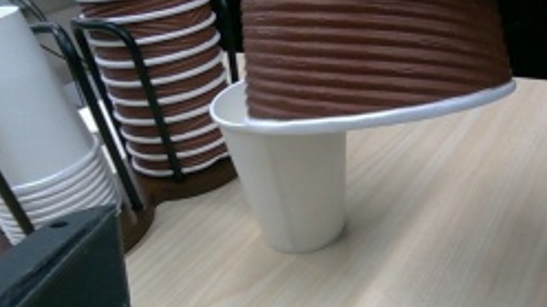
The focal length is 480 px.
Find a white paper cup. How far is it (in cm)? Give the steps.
Location: (290, 166)
Edge pixels: (241, 181), (345, 138)
Apparent size = √((345 - 241)² + (181 - 138)²) = 113 px
True size ≈ 6.1 cm
Distance from the camera = focal length · true size / apparent size = 480 · 6.1 / 113 = 25.9 cm
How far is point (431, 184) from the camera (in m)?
0.33
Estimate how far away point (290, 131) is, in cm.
13.6
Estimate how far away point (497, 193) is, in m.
0.31
